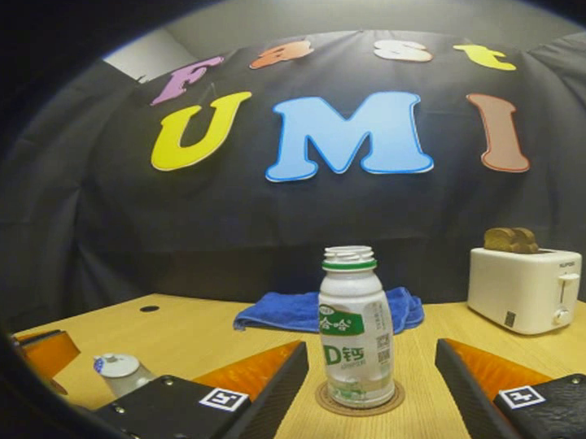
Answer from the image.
(1) Is point <534, 268> farther from the camera than point <180, 395>, or is it the other way around?
1) point <534, 268>
2) point <180, 395>
Solution: 1
(2) Please report the distance between the lens and point <540, 104>.
1) 2.3 inches
2) 4.5 inches
3) 8.6 inches
4) 16.5 inches
Solution: 4
(3) Estimate the distance between the camera and point <334, 181>.
1) 21.6 inches
2) 70.6 inches
3) 39.0 inches
Solution: 1
(4) If you measured from the camera, would point <230, 165> or point <494, 289> be closer?
1) point <494, 289>
2) point <230, 165>
Solution: 1
